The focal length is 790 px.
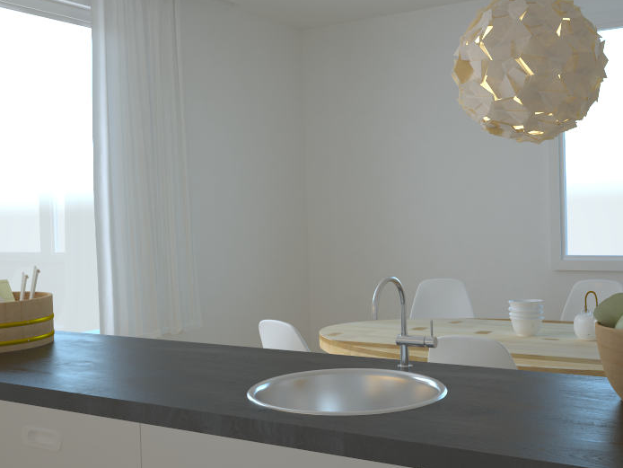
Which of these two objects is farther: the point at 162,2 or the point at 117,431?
the point at 162,2

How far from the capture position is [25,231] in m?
4.09

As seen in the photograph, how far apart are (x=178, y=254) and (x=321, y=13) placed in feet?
6.70

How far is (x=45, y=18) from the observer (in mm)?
4198

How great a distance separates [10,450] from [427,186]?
4124 mm

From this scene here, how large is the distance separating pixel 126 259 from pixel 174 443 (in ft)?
9.79

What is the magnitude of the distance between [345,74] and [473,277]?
1.77 m

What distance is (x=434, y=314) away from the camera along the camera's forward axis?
4.62 meters

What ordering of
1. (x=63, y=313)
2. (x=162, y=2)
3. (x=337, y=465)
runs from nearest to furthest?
1. (x=337, y=465)
2. (x=63, y=313)
3. (x=162, y=2)

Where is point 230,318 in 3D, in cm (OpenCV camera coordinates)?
(-54, 56, 532)

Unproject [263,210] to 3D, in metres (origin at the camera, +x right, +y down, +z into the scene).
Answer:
(-0.34, -0.17, 5.64)

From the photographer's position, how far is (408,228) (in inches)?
222

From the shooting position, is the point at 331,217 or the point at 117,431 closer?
the point at 117,431

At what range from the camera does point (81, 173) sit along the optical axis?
4.39 m

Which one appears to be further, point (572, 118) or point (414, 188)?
point (414, 188)

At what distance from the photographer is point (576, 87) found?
3.17 m

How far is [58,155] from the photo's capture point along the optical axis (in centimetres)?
427

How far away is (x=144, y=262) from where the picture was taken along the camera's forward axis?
451 centimetres

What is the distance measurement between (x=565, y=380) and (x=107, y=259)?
10.4 ft

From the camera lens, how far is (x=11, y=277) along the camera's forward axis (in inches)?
158

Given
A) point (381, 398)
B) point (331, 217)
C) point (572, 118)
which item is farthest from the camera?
point (331, 217)

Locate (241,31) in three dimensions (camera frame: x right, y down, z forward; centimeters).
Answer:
(-48, -139, 544)

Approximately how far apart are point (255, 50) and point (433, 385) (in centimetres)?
429
